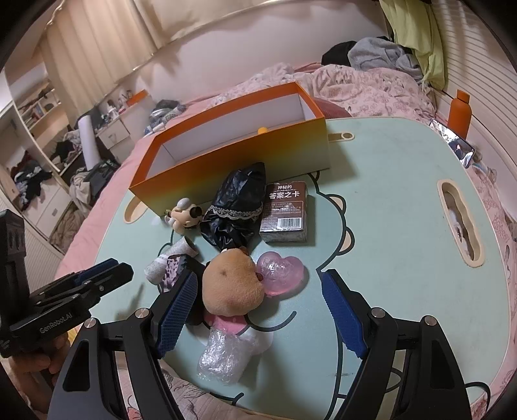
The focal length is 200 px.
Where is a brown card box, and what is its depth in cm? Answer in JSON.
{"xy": [284, 213], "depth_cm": 17.3}
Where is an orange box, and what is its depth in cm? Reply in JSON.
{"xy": [233, 162], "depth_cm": 19.4}
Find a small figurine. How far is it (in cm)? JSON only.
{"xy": [184, 215], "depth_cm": 20.4}
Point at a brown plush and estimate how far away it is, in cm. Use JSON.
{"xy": [233, 284], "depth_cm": 13.7}
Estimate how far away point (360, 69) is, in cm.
71.5
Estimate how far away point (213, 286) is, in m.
0.142
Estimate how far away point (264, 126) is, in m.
0.288
